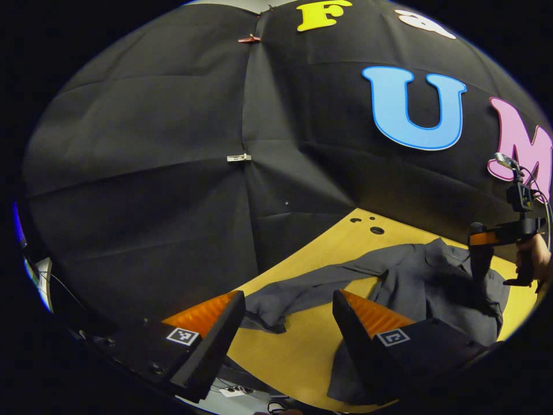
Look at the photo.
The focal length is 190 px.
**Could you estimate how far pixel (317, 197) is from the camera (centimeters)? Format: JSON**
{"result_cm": 79.8}

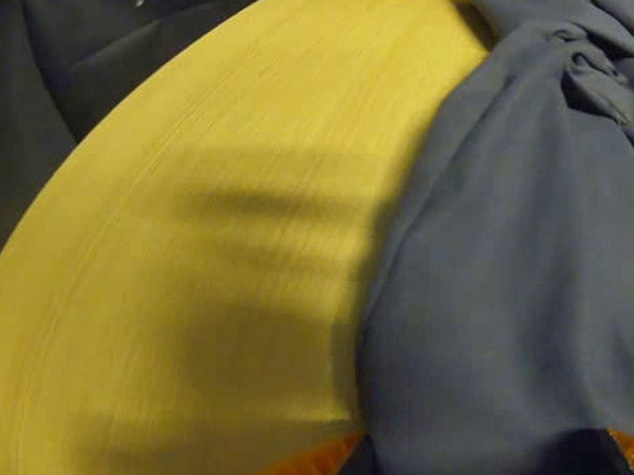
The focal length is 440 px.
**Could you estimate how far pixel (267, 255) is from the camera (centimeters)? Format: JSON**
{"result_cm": 19.4}

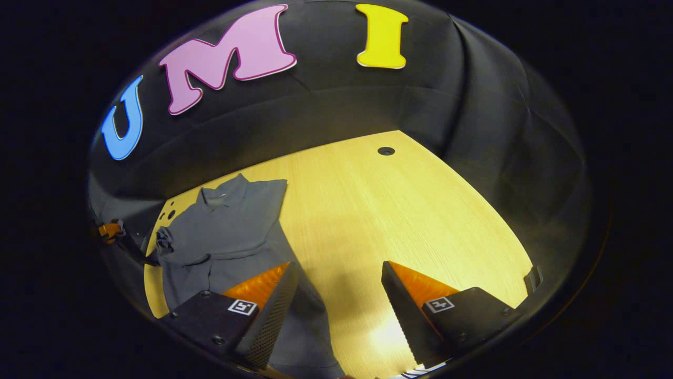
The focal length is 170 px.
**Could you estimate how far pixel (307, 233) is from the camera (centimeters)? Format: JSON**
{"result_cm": 33.9}

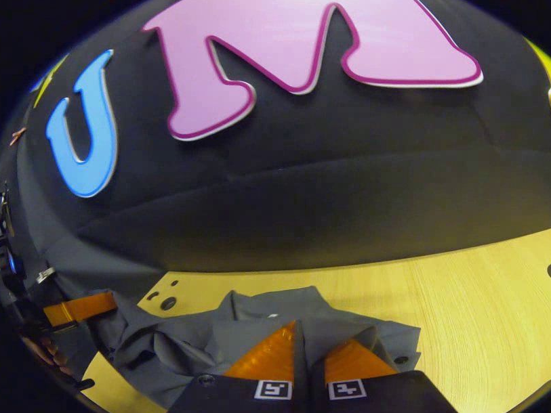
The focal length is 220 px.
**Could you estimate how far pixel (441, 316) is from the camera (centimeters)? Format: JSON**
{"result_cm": 21.0}

